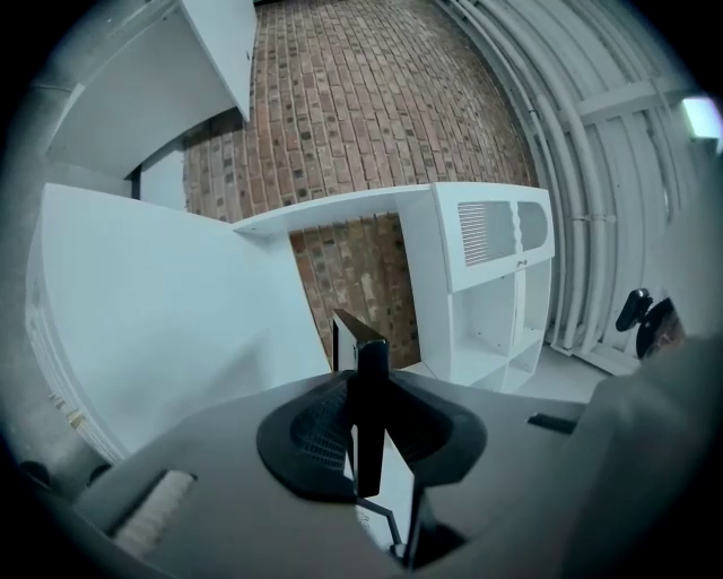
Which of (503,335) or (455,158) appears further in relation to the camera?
(455,158)

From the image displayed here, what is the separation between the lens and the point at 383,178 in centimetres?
67.2

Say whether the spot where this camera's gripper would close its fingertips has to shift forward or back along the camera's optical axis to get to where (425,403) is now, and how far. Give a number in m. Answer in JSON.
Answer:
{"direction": "back", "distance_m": 0.047}

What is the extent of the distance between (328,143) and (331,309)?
0.729 metres

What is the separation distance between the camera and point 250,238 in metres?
0.427

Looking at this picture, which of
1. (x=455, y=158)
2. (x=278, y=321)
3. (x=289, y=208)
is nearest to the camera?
(x=289, y=208)

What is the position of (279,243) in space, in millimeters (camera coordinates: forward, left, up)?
(572, 305, 155)

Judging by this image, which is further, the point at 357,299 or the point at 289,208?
the point at 357,299

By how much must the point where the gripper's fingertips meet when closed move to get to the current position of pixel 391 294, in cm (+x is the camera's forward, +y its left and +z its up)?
(66.3, -11.4, 1.8)

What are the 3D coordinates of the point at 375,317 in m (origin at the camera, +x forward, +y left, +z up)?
(0.779, -0.051, -0.140)

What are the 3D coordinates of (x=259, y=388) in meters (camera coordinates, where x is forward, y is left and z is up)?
(0.289, 0.215, -0.208)

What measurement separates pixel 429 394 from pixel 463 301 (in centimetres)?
83.7

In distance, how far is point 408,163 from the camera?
67.8 cm

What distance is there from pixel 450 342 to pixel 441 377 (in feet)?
0.711

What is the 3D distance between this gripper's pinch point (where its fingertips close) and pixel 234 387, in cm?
27.5

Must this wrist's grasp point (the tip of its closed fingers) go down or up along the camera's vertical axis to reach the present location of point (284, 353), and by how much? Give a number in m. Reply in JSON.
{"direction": "down", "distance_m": 0.147}

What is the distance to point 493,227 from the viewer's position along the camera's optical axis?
0.456 meters

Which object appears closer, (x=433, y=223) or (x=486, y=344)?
(x=433, y=223)

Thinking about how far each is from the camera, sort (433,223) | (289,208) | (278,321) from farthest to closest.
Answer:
(278,321) > (433,223) > (289,208)

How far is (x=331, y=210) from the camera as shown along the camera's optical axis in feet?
1.451

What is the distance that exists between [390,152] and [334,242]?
0.489 m

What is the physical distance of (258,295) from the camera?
1.345ft

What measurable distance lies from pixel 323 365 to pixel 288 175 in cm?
81.4

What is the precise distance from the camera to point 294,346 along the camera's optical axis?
1.876ft

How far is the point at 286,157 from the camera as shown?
0.586 meters

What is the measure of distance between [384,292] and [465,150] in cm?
89.6

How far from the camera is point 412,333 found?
2.730 feet
